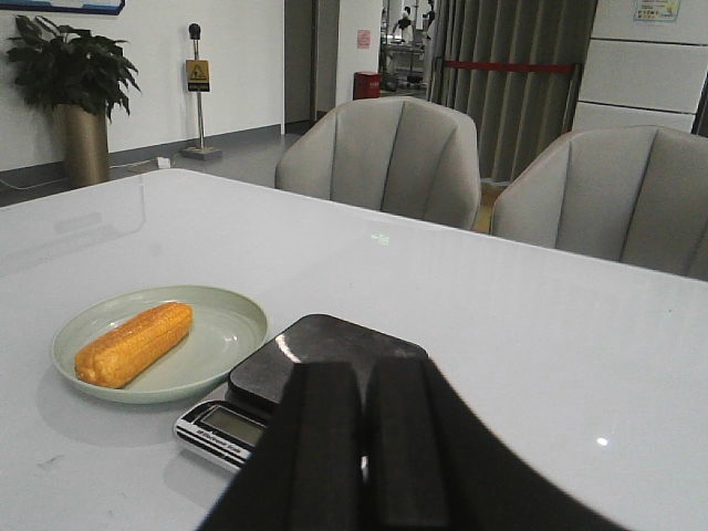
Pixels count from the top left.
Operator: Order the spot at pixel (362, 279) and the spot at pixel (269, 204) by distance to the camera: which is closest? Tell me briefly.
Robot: It's the spot at pixel (362, 279).
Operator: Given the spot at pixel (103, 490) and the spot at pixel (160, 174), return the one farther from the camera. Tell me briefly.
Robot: Looks like the spot at pixel (160, 174).
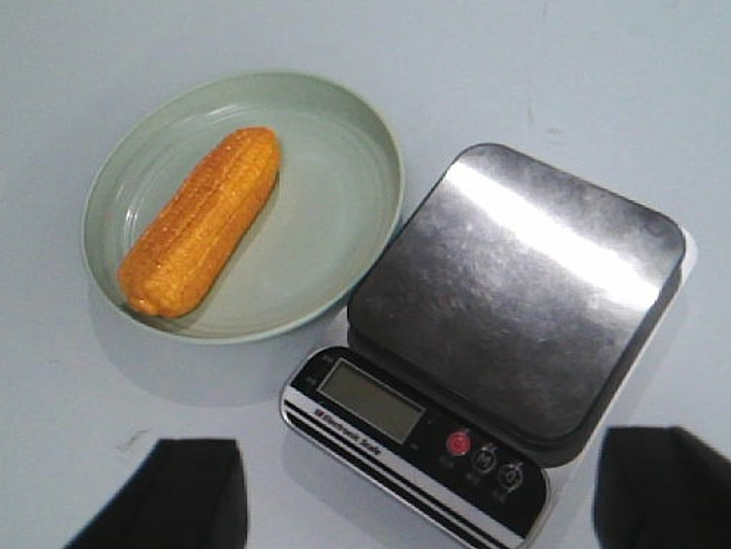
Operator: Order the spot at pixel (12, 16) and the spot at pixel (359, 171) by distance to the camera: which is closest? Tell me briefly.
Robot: It's the spot at pixel (359, 171).
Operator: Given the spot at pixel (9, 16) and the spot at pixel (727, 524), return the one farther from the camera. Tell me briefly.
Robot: Looks like the spot at pixel (9, 16).
